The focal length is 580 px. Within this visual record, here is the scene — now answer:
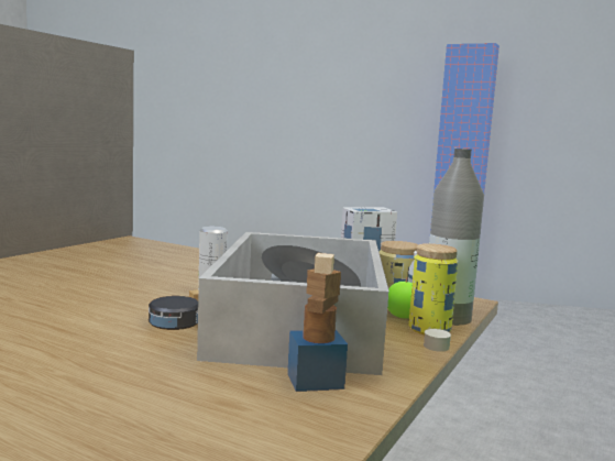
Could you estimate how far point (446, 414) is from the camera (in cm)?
225.6

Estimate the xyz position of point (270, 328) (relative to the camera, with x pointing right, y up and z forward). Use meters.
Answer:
(-0.052, -0.135, 0.810)

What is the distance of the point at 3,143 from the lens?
4.313ft

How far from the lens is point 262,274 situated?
1.178 m

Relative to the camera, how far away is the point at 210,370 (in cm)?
79.7

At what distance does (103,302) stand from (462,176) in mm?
681

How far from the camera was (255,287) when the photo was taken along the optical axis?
2.632ft

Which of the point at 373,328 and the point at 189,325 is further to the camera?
the point at 189,325

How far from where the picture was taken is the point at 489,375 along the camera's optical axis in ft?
8.680

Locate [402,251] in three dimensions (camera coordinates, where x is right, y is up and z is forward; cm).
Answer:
(18.9, -4.2, 116.9)

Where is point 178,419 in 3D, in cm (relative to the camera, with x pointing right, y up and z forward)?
(-14.5, -21.3, 65.9)

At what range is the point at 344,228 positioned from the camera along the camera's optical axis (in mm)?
1267

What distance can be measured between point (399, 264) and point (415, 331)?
0.663 ft

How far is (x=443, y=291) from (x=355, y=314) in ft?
0.751

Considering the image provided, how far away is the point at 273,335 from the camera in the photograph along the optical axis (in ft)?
2.663

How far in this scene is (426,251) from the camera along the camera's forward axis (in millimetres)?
963

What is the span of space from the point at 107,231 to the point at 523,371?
2010mm

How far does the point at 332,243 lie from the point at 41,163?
760 millimetres

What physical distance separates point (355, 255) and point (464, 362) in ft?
6.049
